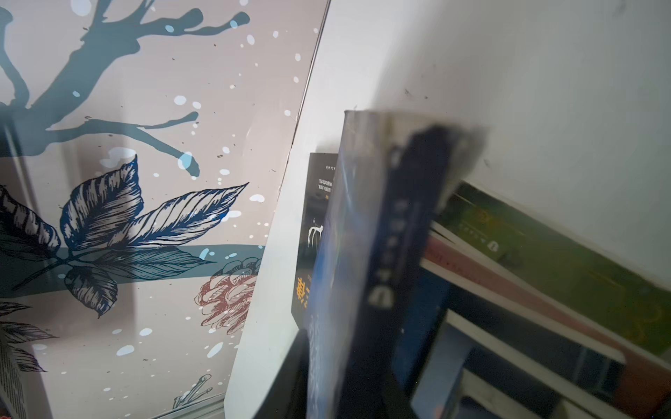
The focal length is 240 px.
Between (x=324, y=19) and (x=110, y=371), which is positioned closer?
(x=324, y=19)

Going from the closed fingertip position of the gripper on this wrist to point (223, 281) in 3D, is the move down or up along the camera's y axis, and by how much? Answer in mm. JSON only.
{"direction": "down", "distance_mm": 110}

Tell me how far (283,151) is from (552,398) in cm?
42.0

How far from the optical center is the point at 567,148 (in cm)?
11.4

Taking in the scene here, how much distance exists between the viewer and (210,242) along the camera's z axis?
1.561 feet

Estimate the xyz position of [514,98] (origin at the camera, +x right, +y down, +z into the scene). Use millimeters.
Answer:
(103, -57, 133)

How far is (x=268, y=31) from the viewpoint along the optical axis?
1.079 feet

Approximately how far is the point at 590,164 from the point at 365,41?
0.213 m

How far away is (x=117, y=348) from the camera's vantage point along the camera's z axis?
51.8 centimetres

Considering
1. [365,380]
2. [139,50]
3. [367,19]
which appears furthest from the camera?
[139,50]

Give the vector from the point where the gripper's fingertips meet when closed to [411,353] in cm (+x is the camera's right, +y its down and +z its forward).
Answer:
(4.3, 2.6, 3.6)

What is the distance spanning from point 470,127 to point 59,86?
1.423 ft

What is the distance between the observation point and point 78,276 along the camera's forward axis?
0.400m

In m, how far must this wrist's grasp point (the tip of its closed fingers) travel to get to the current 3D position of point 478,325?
0.067

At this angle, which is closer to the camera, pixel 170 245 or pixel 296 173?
pixel 296 173

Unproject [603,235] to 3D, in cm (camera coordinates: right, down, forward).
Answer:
(11.9, 1.2, 10.4)

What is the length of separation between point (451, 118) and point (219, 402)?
3.398ft

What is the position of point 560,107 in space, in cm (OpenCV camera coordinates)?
(11.3, -4.6, 11.7)

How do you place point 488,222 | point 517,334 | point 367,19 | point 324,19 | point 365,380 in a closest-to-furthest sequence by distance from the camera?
point 365,380 → point 517,334 → point 488,222 → point 367,19 → point 324,19

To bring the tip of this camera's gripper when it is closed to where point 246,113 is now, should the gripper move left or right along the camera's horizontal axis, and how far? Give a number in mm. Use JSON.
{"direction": "left", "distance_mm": 140}

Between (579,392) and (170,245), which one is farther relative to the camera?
(170,245)

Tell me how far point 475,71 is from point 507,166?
0.062m

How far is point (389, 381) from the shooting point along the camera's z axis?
0.223 ft

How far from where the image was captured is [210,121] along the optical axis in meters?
0.361

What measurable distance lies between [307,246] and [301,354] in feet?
0.681

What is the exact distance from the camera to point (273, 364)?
1.386ft

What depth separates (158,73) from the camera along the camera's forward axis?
30.5 cm
